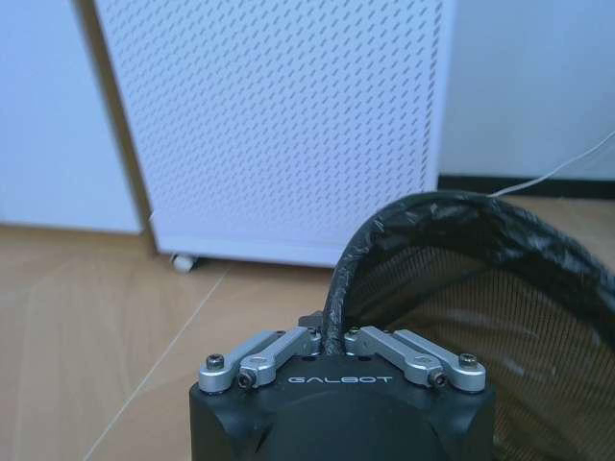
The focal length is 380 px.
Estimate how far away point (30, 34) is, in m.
0.674
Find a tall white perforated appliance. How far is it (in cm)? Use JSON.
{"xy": [288, 115], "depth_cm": 60.5}
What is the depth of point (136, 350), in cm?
63.6
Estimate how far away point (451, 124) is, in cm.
104.8
